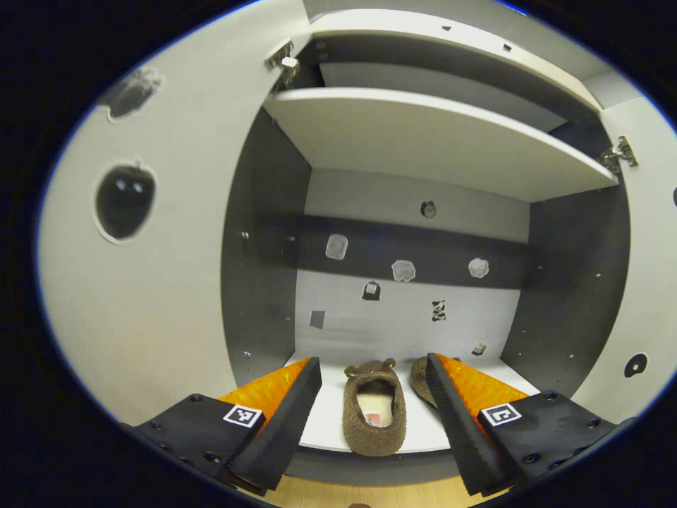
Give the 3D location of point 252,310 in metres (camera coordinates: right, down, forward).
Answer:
(-0.116, 0.083, 0.274)

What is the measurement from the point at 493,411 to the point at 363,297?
0.393 m

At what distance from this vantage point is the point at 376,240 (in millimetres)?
440

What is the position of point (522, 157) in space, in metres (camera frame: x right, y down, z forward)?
(0.255, -0.163, 0.214)

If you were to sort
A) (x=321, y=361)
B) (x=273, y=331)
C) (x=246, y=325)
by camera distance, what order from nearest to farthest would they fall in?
(x=246, y=325), (x=273, y=331), (x=321, y=361)

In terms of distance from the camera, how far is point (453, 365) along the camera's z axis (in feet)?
0.372

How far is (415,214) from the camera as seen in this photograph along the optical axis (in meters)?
0.427

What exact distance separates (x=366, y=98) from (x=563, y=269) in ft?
1.493

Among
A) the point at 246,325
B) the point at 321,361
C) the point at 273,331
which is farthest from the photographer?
the point at 321,361

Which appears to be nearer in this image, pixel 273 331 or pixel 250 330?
pixel 250 330

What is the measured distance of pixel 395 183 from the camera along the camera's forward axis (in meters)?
0.426

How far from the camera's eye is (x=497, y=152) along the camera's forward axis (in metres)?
0.230

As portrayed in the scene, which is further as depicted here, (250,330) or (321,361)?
(321,361)

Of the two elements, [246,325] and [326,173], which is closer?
[246,325]

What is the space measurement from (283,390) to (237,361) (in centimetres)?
16.5

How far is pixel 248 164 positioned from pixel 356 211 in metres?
0.264

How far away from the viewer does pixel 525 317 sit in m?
0.353

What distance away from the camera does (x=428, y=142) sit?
0.262m

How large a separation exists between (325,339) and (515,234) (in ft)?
1.664

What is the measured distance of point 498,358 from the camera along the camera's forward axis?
1.338 feet

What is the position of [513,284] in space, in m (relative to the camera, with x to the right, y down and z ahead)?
(0.396, 0.080, 0.396)

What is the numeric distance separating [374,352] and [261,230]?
1.209 ft

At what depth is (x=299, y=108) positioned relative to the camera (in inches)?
8.56
